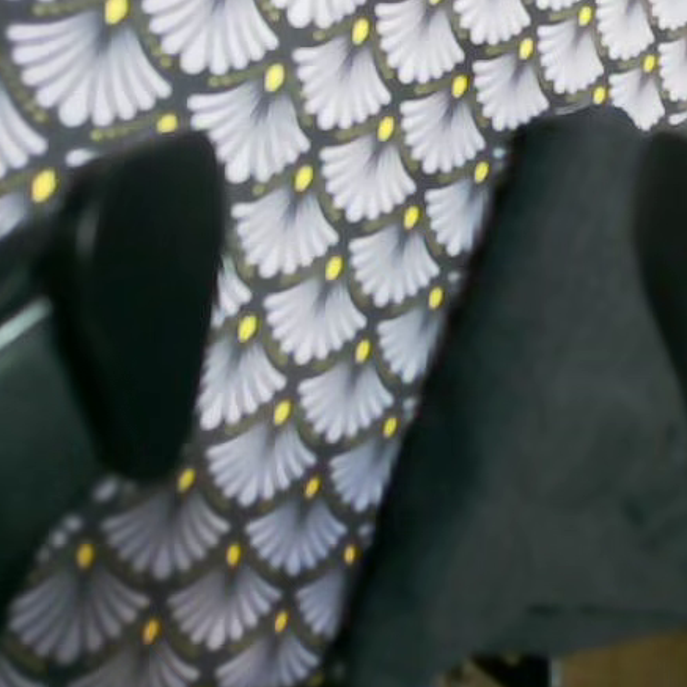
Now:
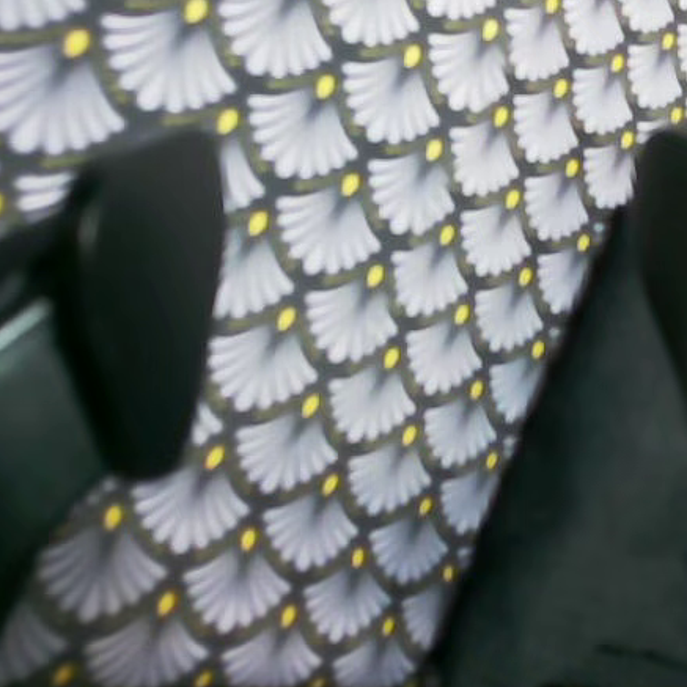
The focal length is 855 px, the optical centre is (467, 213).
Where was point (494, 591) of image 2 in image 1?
[396, 572]
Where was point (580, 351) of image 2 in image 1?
[481, 296]
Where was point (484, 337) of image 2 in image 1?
[365, 291]
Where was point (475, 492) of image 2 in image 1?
[373, 464]
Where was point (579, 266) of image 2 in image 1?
[476, 200]
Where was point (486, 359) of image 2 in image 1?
[372, 315]
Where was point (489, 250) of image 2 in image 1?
[360, 191]
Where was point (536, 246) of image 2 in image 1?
[420, 181]
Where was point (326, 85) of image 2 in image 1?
[112, 5]
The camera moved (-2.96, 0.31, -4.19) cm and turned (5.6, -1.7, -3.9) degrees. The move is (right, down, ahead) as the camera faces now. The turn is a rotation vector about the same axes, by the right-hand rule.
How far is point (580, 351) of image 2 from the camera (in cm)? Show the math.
Same point in image 1: (481, 296)
Lens distortion: small
Corrected for the turn = (481, 296) rotated by (-5.6, 1.7, 3.9) degrees = (498, 383)
Parallax in x = 498 − 580 = -82 px
Pixels from centre = 498 − 467 = 31 px
Depth = (focal length × move right − pixels from centre × move ahead) / parallax = (855 × (-2.96) − 31 × (-4.19)) / (-82) = (-2530.8 − (-129.89)) / (-82) = -2400.91 / (-82) = 29.3 cm
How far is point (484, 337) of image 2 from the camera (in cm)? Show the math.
Same point in image 1: (365, 291)
Lens distortion: small
Corrected for the turn = (365, 291) rotated by (-5.6, 1.7, 3.9) degrees = (381, 369)
Parallax in x = 381 − 484 = -103 px
Pixels from centre = 381 − 467 = -86 px
Depth = (focal length × move right − pixels from centre × move ahead) / parallax = (855 × (-2.96) − (-86) × (-4.19)) / (-103) = (-2530.8 − 360.34) / (-103) = -2891.14 / (-103) = 28.1 cm
